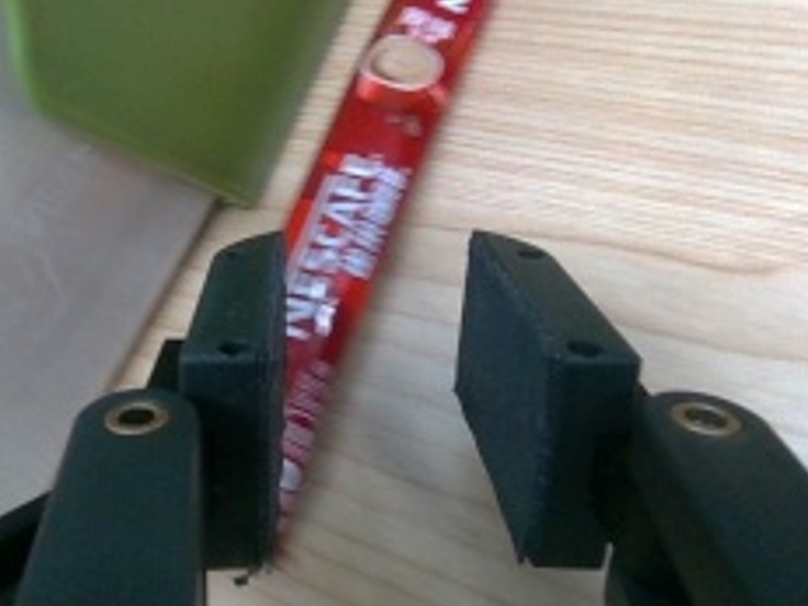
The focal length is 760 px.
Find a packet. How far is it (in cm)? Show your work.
Position in the image: (386, 120)
Edge pixels: (299, 200), (387, 235)
Apparent span = √((387 − 299)² + (235 − 200)²) = 95 px
True span ≈ 1.8 cm
Distance from the camera = focal length × true span / apparent span = 760 × 1.8 / 95 = 14.4 cm
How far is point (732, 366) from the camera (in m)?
0.123
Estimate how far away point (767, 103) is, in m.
0.147
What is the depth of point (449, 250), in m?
0.145
